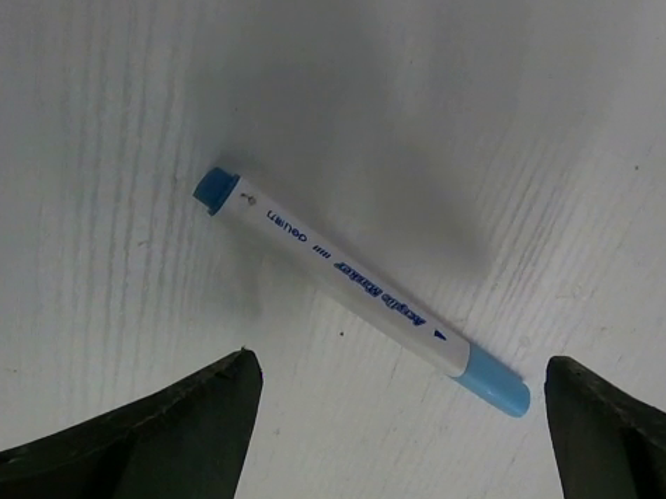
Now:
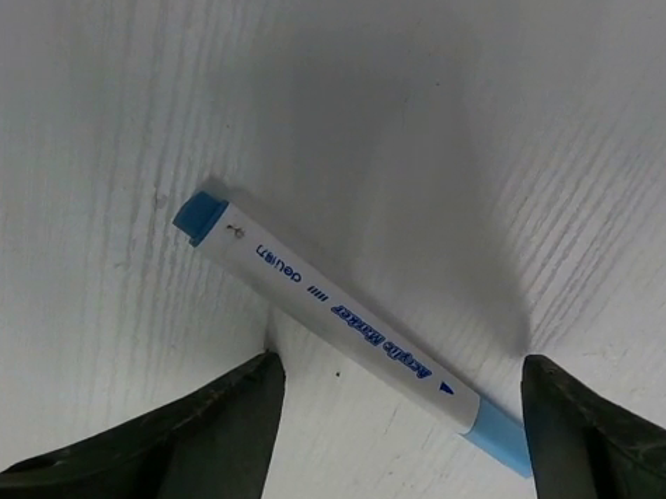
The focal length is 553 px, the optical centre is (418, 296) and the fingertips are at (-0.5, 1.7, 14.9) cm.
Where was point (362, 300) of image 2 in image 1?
[359, 258]
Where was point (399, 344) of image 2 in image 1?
[395, 296]
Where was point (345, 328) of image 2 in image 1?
[348, 282]
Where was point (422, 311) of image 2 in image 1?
[412, 266]
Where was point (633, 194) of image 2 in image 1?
[582, 146]
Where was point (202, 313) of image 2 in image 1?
[217, 284]
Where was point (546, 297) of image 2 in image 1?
[518, 246]
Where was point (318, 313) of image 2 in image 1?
[324, 269]
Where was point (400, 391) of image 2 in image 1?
[399, 342]
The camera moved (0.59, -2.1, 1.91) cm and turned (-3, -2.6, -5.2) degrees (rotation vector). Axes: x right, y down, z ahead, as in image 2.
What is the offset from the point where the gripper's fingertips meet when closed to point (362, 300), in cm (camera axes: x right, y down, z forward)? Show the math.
Match in image 1: (359, 258)
Lens distortion: small
With the camera's turn undone = (359, 258) rotated by (3, 2.6, 5.2) degrees = (389, 225)
Disparity in y = 225 - 300 = -75 px
Pixels from centre = 225 - 296 = -71 px
Depth = (focal length · move down - pixels from centre · move ahead) / disparity = (553 · (-2.1) - (-71) · 1.91) / (-75) = (-1161.3 - (-135.61)) / (-75) = -1025.69 / (-75) = 13.7 cm
Right of the camera = (x - centre x) · depth / focal length = (362 - 418) · 13.7 / 553 = -1.4 cm
Down from the camera = (y - centre y) · depth / focal length = (300 - 296) · 13.7 / 553 = 0.1 cm
From the fingertips = (right, down, depth) - fingertips = (-1.4, 0.1, 13.7) - (-0.5, 1.7, 14.9) = (-0.9, -1.6, -1.2) cm
Would closing now pinch that exact spot? no
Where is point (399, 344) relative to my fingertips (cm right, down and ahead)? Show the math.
Match in image 1: (395, 296)
Lens distortion: small
With the camera's turn undone = (395, 296) rotated by (3, 2.6, 5.2) degrees = (421, 266)
Disparity in y = 266 - 344 = -78 px
Pixels from centre = 266 - 296 = -30 px
Depth = (focal length · move down - pixels from centre · move ahead) / disparity = (553 · (-2.1) - (-30) · 1.91) / (-78) = (-1161.3 - (-57.3)) / (-78) = -1104 / (-78) = 14.2 cm
Right of the camera = (x - centre x) · depth / focal length = (399 - 418) · 14.2 / 553 = -0.5 cm
Down from the camera = (y - centre y) · depth / focal length = (344 - 296) · 14.2 / 553 = 1.2 cm
From the fingertips = (right, down, depth) - fingertips = (-0.5, 1.2, 14.2) - (-0.5, 1.7, 14.9) = (0.0, -0.5, -0.7) cm
Would closing now pinch that exact spot? yes
